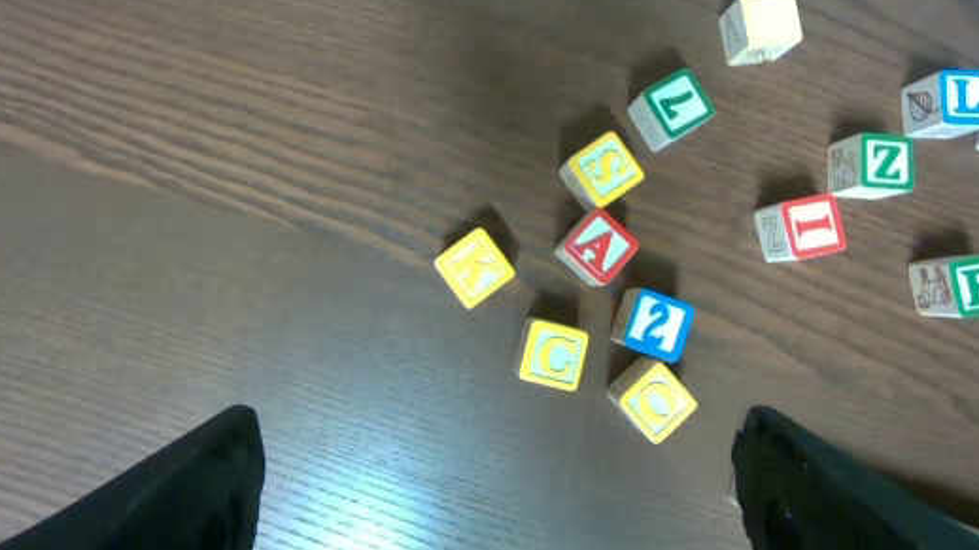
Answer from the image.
If this photo were printed on clear film and viewed from the back, would the block @ x=760, y=19 be on the right or left of the yellow cube @ x=475, y=269?

Left.

Suppose someone rolled the block @ x=760, y=19 directly at the yellow cube @ x=475, y=269. Would it head toward the right or left of the photo?

Left.

